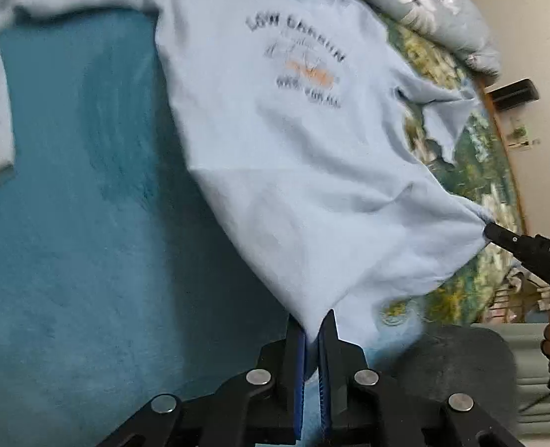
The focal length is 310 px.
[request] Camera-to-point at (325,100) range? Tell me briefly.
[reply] Roughly 30.3 centimeters from the viewpoint.
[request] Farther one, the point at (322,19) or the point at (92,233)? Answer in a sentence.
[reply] The point at (322,19) is the more distant one.
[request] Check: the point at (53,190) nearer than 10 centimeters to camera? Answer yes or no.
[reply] no
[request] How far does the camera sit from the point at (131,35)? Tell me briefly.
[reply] 20.1 centimeters, roughly.
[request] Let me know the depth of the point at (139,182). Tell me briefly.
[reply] Roughly 19.3 centimeters from the viewpoint.
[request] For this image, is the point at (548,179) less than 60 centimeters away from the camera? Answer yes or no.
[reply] no
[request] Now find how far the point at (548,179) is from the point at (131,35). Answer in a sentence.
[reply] My estimate is 220.0 centimeters.
